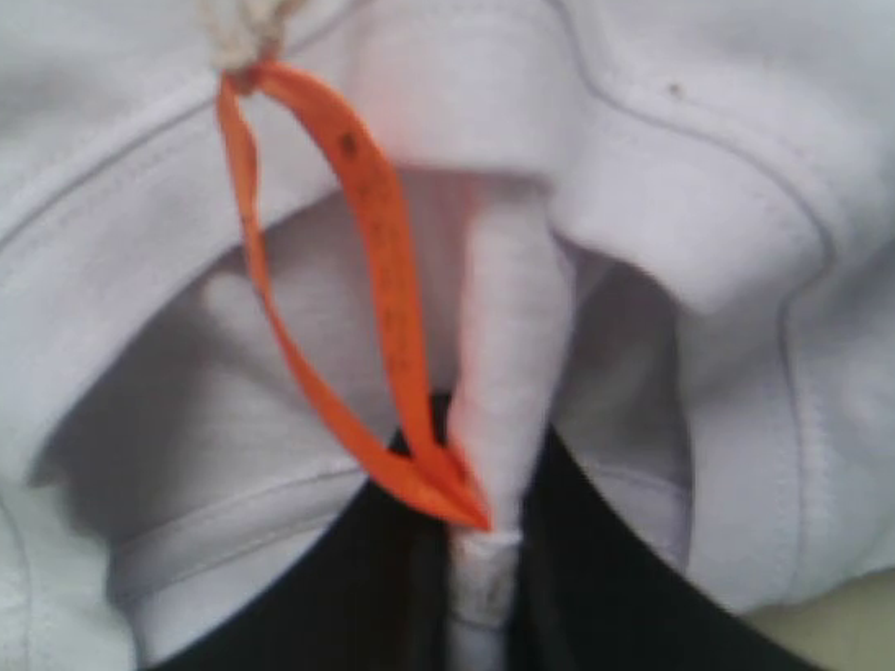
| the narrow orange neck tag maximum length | 5.5cm. |
